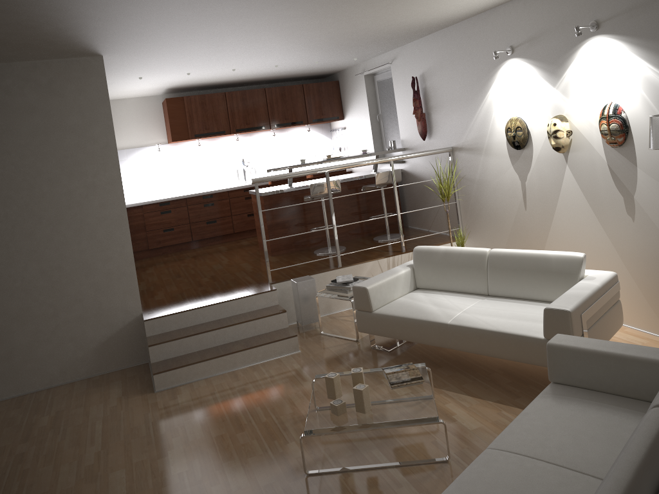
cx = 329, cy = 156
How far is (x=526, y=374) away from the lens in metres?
3.87

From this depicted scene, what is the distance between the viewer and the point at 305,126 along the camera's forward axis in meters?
9.51

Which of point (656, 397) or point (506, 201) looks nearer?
point (656, 397)

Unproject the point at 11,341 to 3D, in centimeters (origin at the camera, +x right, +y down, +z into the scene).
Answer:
(-267, 156, 474)

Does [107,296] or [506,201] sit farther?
[506,201]

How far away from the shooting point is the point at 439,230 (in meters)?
6.85

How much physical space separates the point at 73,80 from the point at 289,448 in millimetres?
3515

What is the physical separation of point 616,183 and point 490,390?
1.87 meters

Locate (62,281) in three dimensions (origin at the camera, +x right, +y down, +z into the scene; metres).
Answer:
(-2.32, 1.08, 4.89)

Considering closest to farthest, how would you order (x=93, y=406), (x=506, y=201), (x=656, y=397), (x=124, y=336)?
(x=656, y=397)
(x=93, y=406)
(x=124, y=336)
(x=506, y=201)

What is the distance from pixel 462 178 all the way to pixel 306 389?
3.06m

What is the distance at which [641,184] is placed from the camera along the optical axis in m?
4.13

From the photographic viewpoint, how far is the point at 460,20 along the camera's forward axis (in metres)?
5.78

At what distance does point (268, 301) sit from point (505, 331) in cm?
236

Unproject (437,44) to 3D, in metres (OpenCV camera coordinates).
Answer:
(1.21, -1.27, 6.33)

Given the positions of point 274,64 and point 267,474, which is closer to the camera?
point 267,474

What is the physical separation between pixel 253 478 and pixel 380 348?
1.80m

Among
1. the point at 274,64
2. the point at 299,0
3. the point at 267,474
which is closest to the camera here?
the point at 267,474

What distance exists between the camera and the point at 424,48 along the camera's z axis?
6589mm

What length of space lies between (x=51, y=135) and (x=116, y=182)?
0.67 metres

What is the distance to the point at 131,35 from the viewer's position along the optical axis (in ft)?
14.4

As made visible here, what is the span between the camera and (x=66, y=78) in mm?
4927

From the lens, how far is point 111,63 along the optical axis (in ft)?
17.9
